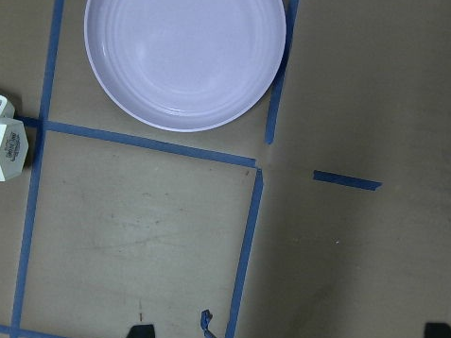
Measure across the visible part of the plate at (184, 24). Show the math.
Actual size ≈ 20.1 cm
Edge pixels: (84, 37), (285, 37)
Size in the image = 285 - 84 = 201 px
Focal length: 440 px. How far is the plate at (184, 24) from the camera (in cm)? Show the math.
Distance = focal length * actual size / size in the image = 440 * 20.1 / 201 = 44.0 cm
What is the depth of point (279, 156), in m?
0.472
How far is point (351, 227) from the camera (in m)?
0.480
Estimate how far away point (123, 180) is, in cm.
47.6
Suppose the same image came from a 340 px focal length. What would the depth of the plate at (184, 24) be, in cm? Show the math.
Distance = focal length * actual size / size in the image = 340 * 20.1 / 201 = 34.0 cm
